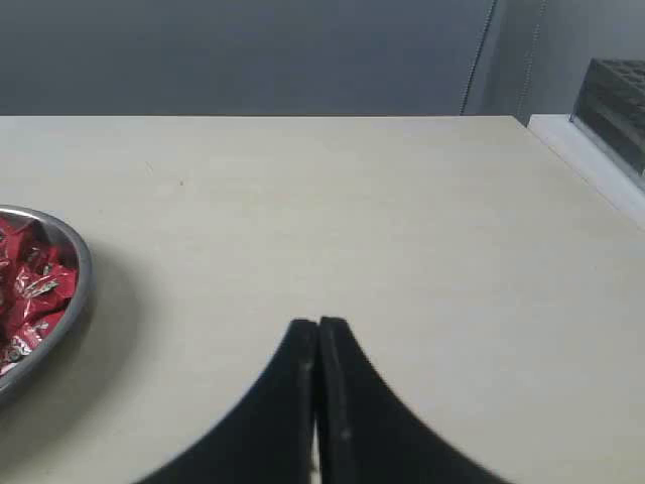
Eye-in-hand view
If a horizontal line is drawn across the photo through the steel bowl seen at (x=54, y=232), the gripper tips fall below it.
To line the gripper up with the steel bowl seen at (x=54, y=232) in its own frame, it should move 20.3 cm to the left and 7.2 cm down.
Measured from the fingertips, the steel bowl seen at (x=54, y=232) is 34.0 cm away.
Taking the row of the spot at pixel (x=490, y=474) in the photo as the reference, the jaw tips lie above it.
